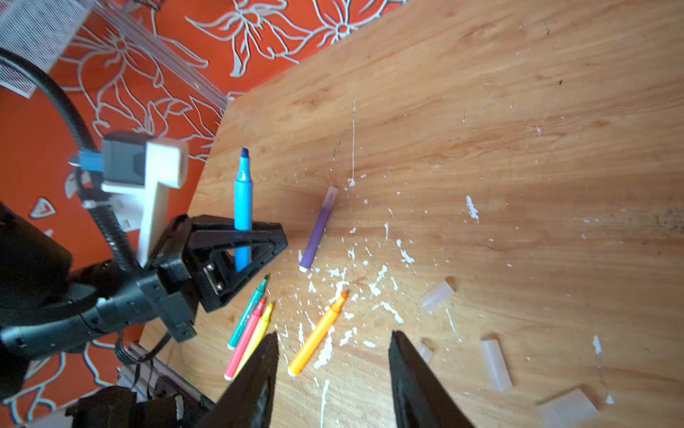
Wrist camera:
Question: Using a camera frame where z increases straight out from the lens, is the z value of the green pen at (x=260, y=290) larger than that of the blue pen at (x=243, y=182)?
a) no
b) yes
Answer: b

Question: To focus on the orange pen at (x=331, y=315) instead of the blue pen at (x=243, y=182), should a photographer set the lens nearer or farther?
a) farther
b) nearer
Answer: a

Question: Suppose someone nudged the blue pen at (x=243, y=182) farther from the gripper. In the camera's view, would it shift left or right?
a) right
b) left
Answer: b

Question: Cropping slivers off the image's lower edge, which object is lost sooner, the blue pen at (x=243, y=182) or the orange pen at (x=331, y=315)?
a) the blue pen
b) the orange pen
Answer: b

